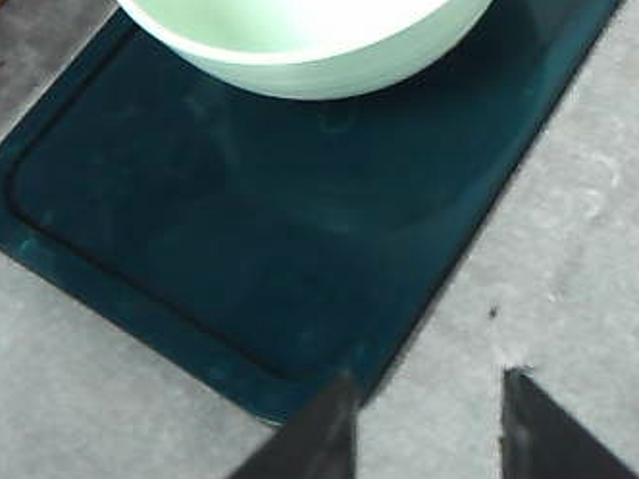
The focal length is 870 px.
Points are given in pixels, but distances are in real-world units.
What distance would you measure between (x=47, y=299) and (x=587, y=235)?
0.573 feet

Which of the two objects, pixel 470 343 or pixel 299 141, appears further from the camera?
pixel 299 141

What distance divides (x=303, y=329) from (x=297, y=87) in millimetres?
72

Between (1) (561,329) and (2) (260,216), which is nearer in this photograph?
(1) (561,329)

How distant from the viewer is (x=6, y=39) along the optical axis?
35.1 centimetres

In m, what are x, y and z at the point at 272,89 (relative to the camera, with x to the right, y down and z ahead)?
(-0.014, -0.044, 0.253)

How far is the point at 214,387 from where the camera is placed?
26.2cm

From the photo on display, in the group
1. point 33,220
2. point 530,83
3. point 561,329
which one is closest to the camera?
point 561,329

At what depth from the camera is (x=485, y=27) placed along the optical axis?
0.954 ft

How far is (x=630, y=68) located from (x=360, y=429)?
143 mm

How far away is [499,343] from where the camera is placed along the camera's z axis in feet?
0.82

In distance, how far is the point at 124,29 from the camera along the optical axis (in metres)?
0.33

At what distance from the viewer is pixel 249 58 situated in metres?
0.23

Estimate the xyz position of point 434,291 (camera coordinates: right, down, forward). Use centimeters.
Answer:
(3.4, 1.6, 25.9)

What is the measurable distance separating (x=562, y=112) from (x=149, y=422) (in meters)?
0.16

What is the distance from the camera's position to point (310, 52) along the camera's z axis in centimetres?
23.0

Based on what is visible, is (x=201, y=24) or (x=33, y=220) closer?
(x=201, y=24)

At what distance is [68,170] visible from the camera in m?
0.31

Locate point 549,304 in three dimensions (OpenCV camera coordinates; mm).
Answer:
(67, 19, 251)

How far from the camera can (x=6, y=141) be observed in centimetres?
32.1

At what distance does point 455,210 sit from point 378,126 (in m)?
0.04

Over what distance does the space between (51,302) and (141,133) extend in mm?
64

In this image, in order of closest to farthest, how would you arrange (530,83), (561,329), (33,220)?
1. (561,329)
2. (530,83)
3. (33,220)
